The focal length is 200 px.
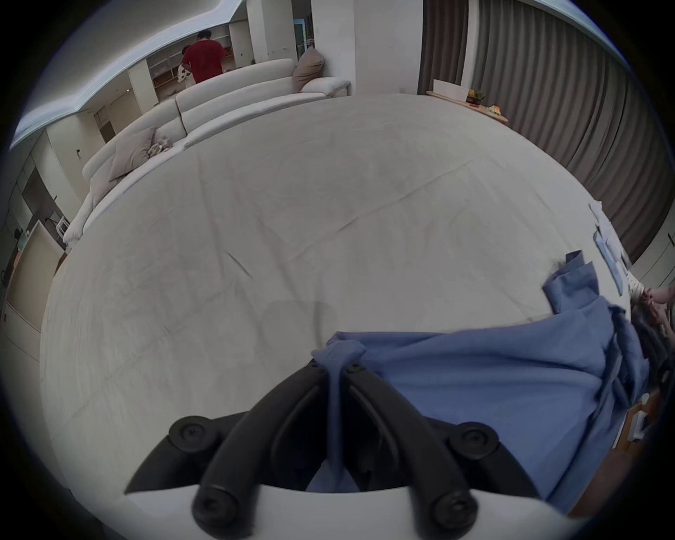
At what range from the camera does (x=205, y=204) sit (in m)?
0.212

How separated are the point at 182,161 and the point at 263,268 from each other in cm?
44.5

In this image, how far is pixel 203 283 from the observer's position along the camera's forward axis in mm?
149

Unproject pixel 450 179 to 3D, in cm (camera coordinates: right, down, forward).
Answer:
(15.0, -12.2, 22.0)

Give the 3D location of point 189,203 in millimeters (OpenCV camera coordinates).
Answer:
(-208, -94, 219)

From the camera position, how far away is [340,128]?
321mm

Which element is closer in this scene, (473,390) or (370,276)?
(473,390)

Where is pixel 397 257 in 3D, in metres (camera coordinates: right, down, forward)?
(0.048, -0.011, 0.156)

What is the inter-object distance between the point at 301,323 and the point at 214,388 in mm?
79

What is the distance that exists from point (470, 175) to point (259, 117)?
581 millimetres

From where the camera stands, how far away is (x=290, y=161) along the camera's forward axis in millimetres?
250

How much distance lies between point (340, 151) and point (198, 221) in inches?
8.54

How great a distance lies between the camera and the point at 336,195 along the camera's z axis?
7.85 inches

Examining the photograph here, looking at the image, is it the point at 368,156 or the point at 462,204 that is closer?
the point at 462,204

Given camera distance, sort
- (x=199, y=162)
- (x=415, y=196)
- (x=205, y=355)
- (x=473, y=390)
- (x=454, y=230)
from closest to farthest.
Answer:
(x=473, y=390) → (x=205, y=355) → (x=454, y=230) → (x=415, y=196) → (x=199, y=162)

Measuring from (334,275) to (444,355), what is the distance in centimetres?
9.3

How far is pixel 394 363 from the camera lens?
0.321 ft

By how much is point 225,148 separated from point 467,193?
1.460 feet

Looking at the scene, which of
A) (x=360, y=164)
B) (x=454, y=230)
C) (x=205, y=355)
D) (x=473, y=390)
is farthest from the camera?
(x=360, y=164)

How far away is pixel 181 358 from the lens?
4.48 inches

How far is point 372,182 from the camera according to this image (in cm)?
21.1

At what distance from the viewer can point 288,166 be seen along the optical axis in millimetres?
242

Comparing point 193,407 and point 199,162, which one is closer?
point 193,407
